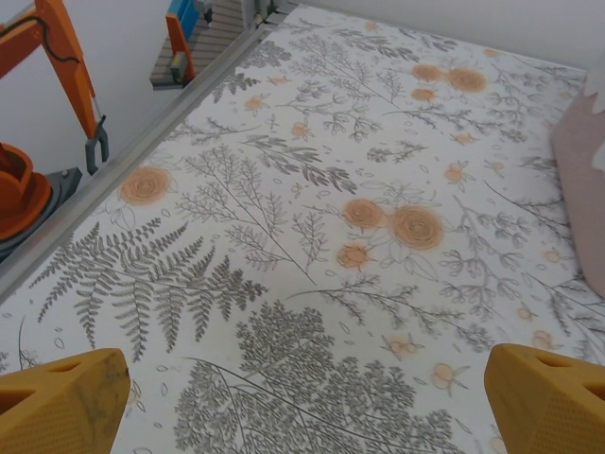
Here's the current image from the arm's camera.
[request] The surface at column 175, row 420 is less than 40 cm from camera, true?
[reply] Yes
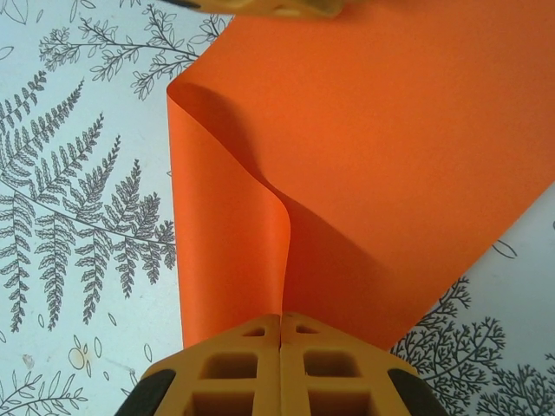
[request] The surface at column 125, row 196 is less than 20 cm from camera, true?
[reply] Yes
